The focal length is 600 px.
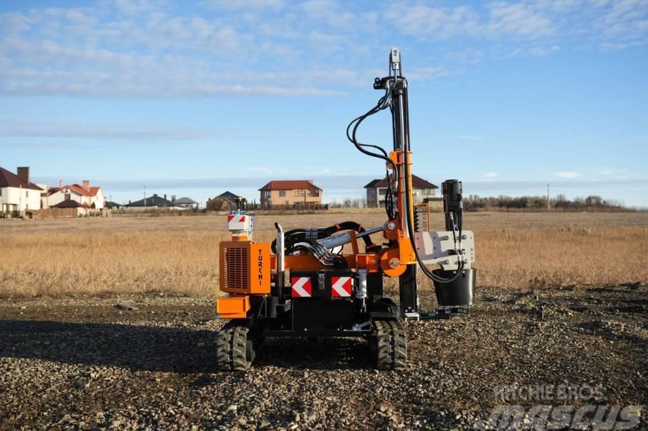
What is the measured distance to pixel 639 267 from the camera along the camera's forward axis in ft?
52.4

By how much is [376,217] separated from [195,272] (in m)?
38.0

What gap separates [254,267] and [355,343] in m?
2.40

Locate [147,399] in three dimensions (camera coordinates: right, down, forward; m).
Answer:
(-1.79, 1.86, 6.08)

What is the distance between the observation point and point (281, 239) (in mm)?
7270

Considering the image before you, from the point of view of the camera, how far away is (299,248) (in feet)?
25.1

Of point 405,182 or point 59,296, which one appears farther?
point 59,296

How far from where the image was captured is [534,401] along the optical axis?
573 centimetres

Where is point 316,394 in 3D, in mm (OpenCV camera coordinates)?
(-74, 1808, 6094)

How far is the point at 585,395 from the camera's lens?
5.84m

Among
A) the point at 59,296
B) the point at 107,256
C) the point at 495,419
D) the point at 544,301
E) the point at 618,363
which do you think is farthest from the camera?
the point at 107,256

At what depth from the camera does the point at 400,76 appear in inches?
295

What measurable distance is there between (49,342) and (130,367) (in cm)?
200

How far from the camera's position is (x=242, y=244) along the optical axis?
7.16m

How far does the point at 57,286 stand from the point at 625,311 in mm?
12438

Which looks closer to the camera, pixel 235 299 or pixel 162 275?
pixel 235 299

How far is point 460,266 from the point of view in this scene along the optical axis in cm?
731

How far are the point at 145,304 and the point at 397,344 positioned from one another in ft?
23.4

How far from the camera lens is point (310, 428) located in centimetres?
520

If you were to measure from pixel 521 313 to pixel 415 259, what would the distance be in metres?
4.01

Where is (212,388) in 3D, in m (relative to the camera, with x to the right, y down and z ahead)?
(-1.17, 1.82, 6.35)

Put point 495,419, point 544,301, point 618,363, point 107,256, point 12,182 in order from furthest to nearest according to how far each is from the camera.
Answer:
point 12,182 → point 107,256 → point 544,301 → point 618,363 → point 495,419

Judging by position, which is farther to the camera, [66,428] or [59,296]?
[59,296]
